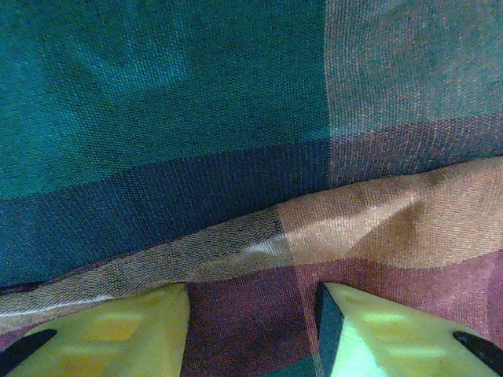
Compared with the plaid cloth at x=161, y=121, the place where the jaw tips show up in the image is lower.
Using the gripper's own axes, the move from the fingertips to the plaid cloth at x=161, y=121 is 2 cm to the left, 6 cm up and 0 cm back.
